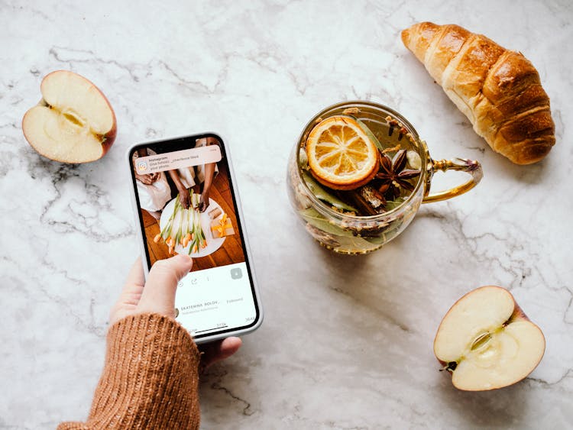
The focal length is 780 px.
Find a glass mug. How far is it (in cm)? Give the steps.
Position in the image: (373, 224)
Endpoints: (297, 214), (477, 162)
Size in pixels = √((477 − 297)² + (214 − 162)²) = 187 px
Physical size ≈ 13.2 cm
Depth = focal length × physical size / size in pixels = 780 × 13.2 / 187 = 55.1 cm
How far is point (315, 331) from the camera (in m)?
0.61
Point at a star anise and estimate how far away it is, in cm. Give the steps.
Position in the image: (395, 175)
Endpoints: (391, 199), (399, 150)
Size in pixels = √((399 − 391)² + (199 − 150)²) = 50 px
Physical size ≈ 3.5 cm
Depth = focal length × physical size / size in pixels = 780 × 3.5 / 50 = 54.6 cm
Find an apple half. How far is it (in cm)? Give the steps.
Position in the image: (487, 341)
Endpoints: (435, 338), (545, 344)
Size in pixels = √((545 − 435)² + (344 − 338)²) = 110 px
Physical size ≈ 8.2 cm
Depth = focal length × physical size / size in pixels = 780 × 8.2 / 110 = 58.1 cm
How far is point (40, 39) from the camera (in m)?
0.64
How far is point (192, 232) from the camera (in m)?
0.58
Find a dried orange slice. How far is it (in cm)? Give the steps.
Position in the image: (341, 153)
Endpoints: (319, 122), (364, 184)
Size in pixels = √((364 − 319)² + (184 − 122)²) = 77 px
Physical size ≈ 5.2 cm
Depth = focal length × physical size / size in pixels = 780 × 5.2 / 77 = 52.7 cm
